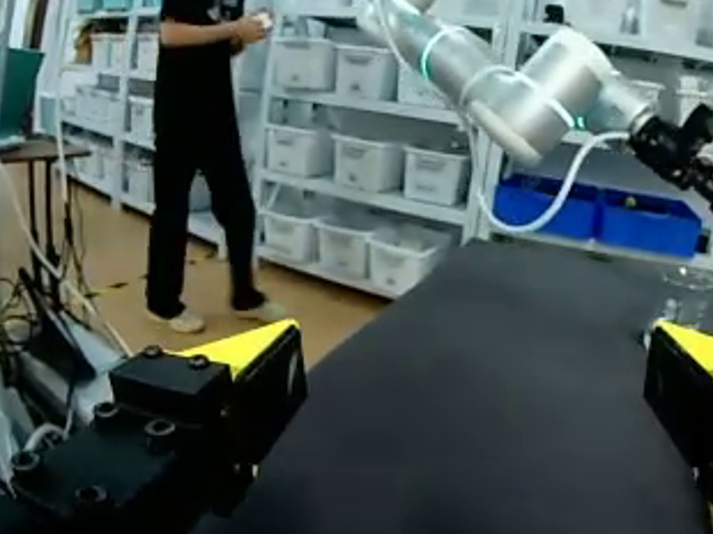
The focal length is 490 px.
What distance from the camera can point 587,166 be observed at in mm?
2188

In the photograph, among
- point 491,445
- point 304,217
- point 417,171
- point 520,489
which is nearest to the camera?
point 520,489

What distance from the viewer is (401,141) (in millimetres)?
2527

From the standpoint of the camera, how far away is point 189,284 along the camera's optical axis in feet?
7.62

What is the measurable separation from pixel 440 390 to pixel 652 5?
6.126 feet

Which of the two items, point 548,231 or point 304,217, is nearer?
point 548,231

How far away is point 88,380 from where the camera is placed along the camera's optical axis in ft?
3.08

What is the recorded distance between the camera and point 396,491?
0.868 feet

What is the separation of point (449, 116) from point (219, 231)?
1.50 m

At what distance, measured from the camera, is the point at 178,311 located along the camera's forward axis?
1905 mm

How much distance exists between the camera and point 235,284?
6.705 ft

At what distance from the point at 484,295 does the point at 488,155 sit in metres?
1.45

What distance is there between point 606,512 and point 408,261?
1.90 m

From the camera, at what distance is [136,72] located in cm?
283.9

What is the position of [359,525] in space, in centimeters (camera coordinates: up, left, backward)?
(-14.0, 0.7, -23.7)

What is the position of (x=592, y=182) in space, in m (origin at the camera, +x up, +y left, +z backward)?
(0.398, -1.174, -2.200)

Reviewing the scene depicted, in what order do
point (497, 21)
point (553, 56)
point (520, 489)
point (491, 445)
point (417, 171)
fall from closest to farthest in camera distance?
1. point (520, 489)
2. point (491, 445)
3. point (553, 56)
4. point (497, 21)
5. point (417, 171)

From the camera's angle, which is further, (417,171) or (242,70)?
(242,70)

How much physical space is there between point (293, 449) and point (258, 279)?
2250mm

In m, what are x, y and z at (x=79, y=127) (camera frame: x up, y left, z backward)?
(1.012, 2.502, -3.651)

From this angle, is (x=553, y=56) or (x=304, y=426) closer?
(x=304, y=426)

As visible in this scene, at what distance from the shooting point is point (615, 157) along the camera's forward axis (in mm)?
2106

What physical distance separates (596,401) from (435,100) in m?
1.83
